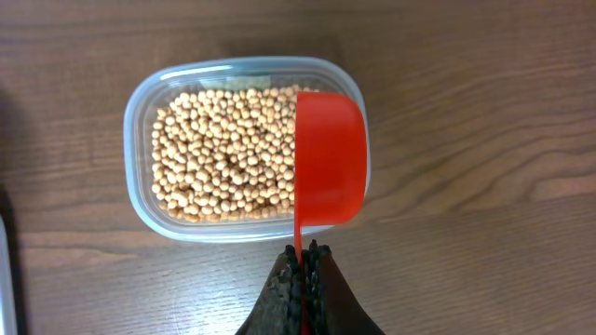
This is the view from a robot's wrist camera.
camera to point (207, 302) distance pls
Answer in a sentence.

It's about 0.266m away.

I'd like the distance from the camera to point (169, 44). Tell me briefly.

0.268m, roughly.

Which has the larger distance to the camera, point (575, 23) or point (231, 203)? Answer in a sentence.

The more distant is point (575, 23).

